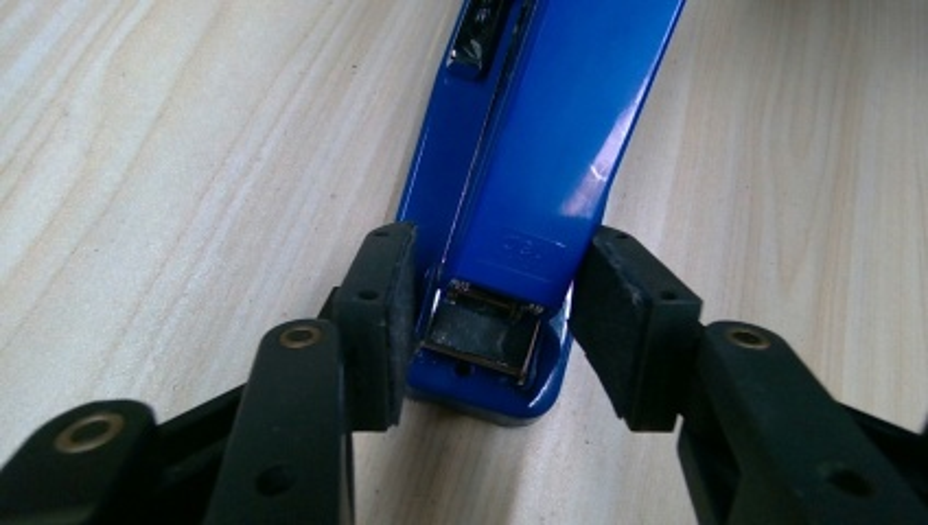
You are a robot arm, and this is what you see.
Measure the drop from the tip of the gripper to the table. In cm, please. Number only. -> 1.7
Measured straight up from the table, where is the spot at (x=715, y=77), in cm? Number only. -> 0.0
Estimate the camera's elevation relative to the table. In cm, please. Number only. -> 12.0
